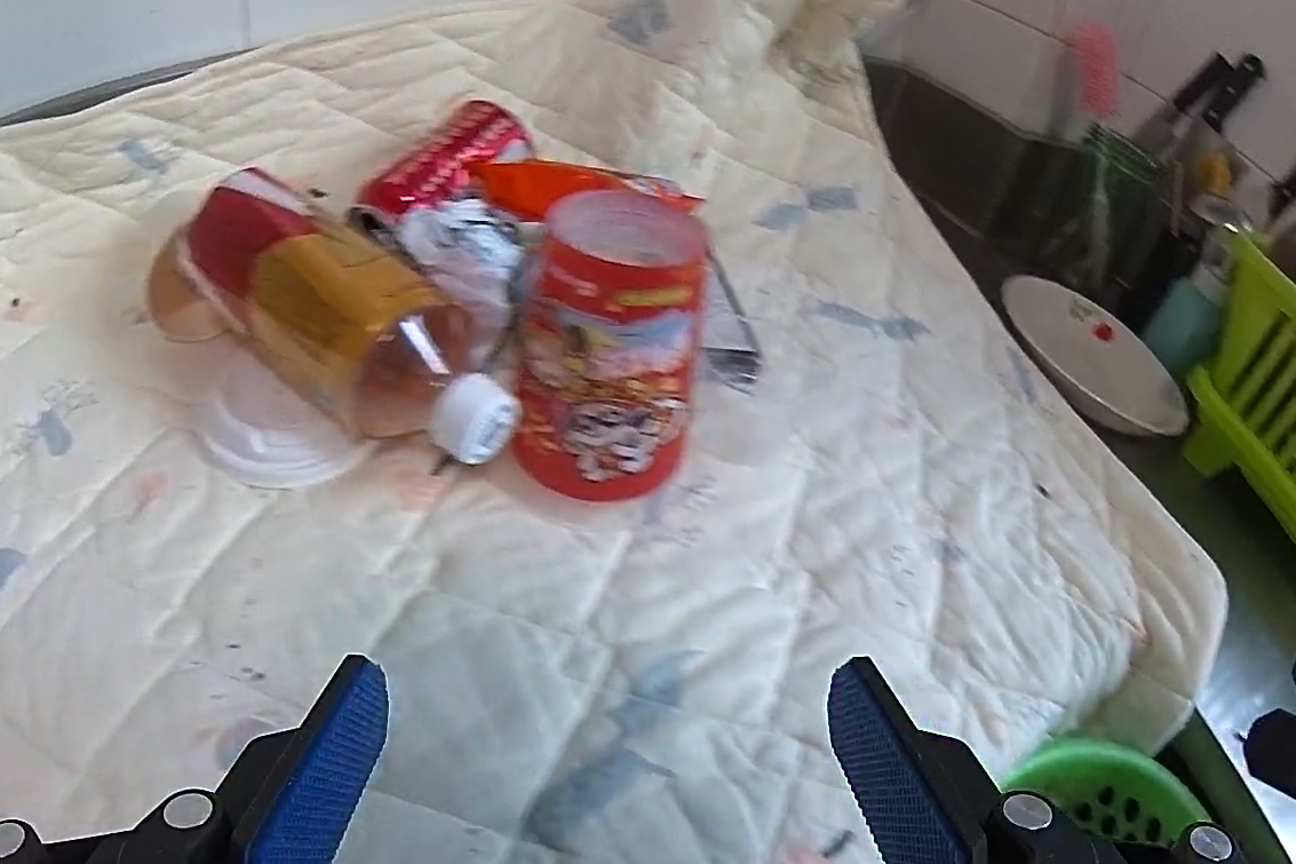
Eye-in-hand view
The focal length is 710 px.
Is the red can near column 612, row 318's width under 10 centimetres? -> Yes.
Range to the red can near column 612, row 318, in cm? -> The red can near column 612, row 318 sits about 22.5 centimetres away.
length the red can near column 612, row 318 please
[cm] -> 11.8 centimetres, roughly.
